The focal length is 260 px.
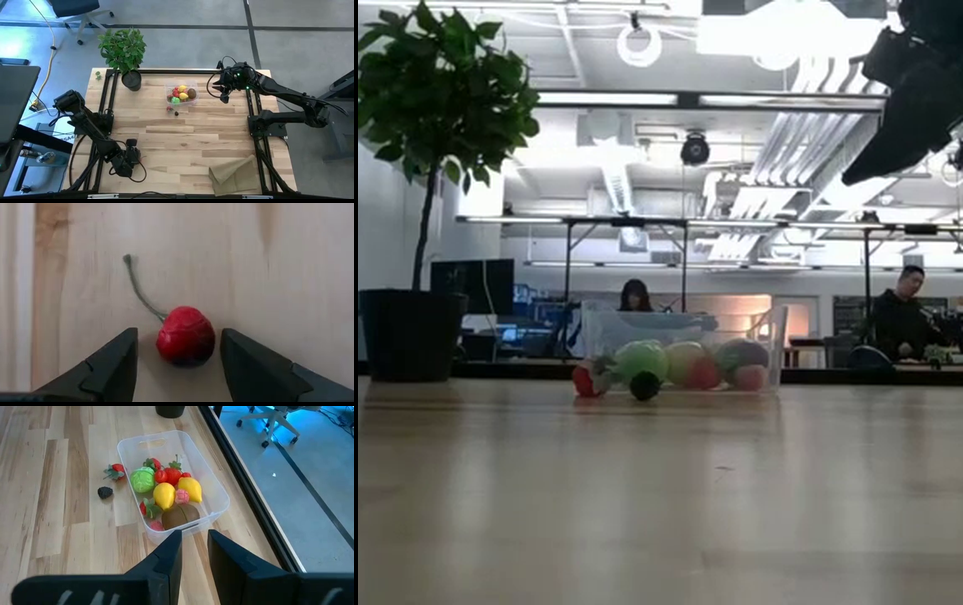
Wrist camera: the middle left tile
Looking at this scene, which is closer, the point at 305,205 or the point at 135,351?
the point at 135,351

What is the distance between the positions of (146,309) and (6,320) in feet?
0.197

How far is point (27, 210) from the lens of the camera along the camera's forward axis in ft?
0.373

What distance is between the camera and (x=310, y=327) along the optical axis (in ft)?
0.392

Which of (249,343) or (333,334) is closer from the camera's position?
(249,343)

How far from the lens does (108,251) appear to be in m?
0.115

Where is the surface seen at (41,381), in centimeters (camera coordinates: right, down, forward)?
(-5.6, 3.3, 10.6)

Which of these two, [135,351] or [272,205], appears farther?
[272,205]

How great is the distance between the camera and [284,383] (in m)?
0.066

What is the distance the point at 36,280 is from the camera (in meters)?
0.111

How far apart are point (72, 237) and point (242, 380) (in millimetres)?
91

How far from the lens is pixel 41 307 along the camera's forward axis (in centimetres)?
11.0

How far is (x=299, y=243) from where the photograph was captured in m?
0.124

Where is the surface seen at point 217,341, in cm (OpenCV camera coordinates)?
(1.7, 1.7, 11.5)

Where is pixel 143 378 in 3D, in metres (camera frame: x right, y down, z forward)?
(-0.014, 0.031, 0.110)

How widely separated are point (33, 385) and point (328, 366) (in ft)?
0.411

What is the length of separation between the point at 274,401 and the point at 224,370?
0.036 metres

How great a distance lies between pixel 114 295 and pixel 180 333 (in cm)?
3.4

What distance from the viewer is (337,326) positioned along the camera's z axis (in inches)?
4.75

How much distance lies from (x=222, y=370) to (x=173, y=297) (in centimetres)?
3.7

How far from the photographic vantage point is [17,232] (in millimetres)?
112
